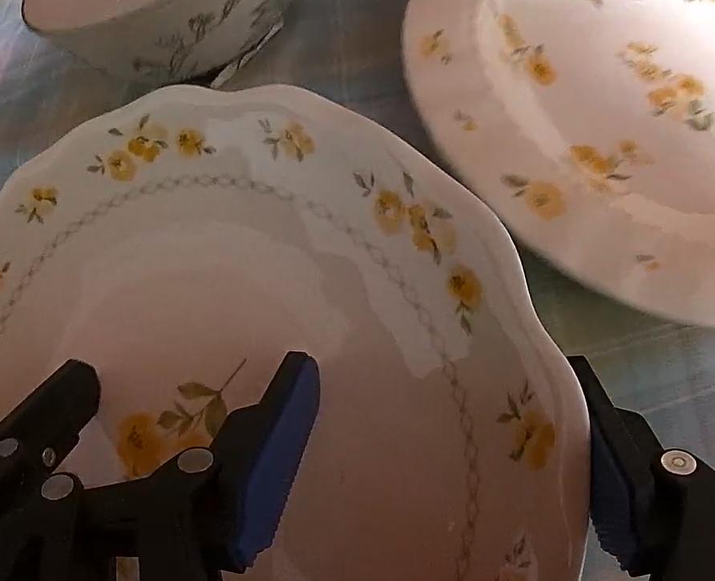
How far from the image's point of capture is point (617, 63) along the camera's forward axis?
0.159 meters

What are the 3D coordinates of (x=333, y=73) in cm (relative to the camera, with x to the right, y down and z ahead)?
(-1.1, -8.5, 18.2)

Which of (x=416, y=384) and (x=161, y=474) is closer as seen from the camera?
(x=161, y=474)

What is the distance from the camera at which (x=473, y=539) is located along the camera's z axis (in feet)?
0.320

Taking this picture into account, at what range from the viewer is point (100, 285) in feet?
0.475

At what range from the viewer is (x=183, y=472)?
0.256ft

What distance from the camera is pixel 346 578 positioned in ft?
0.361

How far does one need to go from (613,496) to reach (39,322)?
0.556ft

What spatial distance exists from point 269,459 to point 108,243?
0.319ft

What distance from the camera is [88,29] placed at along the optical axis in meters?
0.115

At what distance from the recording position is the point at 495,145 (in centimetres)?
12.8

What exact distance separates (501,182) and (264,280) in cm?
7.0

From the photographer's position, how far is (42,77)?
0.213 meters

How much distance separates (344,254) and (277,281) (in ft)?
0.070

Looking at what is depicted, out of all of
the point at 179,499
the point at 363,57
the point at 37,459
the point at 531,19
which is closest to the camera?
the point at 179,499

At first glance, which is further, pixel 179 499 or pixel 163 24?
pixel 163 24

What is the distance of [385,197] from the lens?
11.5cm

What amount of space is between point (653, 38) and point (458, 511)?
195 millimetres

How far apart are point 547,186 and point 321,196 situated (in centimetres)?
6.0

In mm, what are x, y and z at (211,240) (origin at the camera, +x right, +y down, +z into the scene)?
(-43, -14, 140)

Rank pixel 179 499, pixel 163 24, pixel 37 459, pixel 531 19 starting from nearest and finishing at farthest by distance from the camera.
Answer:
pixel 179 499 < pixel 37 459 < pixel 163 24 < pixel 531 19

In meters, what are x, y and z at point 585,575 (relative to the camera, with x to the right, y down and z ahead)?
(0.065, 0.089, 0.120)

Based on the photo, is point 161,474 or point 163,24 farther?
point 163,24
